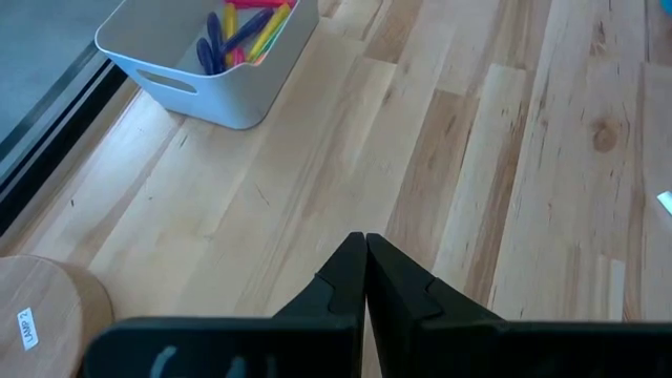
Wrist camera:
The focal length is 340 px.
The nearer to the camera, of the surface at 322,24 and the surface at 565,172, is the surface at 565,172.
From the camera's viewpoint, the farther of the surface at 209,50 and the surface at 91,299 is the surface at 209,50.
